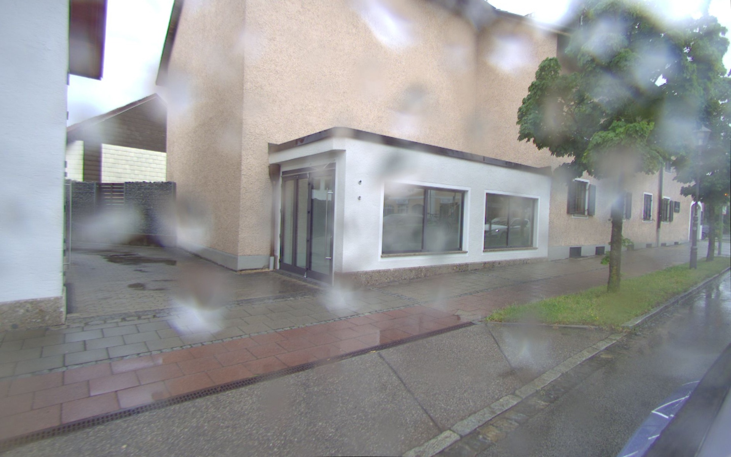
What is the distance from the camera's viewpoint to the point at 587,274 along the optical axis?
9.98 m

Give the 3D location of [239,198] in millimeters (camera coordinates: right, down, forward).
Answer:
(-3066, -618, 9555)

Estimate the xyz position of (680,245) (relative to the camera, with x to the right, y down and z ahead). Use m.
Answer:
(16.69, 1.10, 19.75)

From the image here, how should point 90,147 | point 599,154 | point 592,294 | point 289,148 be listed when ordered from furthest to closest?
point 90,147 > point 289,148 > point 592,294 > point 599,154

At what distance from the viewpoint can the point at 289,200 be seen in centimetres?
1017

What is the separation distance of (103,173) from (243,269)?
90.9 ft

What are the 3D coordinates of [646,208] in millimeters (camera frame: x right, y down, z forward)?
(13970, -710, 18474)

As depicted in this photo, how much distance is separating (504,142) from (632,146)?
26.2 ft

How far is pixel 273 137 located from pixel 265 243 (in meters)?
2.69

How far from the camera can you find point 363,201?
7.74m

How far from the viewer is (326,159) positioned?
26.2ft

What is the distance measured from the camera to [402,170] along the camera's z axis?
329 inches

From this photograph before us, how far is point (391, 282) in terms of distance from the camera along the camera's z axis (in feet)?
26.5

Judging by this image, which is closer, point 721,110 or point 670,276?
point 670,276

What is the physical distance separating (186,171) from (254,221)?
5.66 metres

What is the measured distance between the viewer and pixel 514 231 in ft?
43.6

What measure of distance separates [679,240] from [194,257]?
86.1ft

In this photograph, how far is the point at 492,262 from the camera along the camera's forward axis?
1055 cm

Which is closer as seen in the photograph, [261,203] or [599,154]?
[599,154]

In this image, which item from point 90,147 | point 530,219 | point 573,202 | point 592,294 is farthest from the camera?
point 90,147

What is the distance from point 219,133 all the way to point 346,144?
17.3 feet

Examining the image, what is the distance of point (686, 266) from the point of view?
444 inches

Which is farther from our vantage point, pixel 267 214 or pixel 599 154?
pixel 267 214
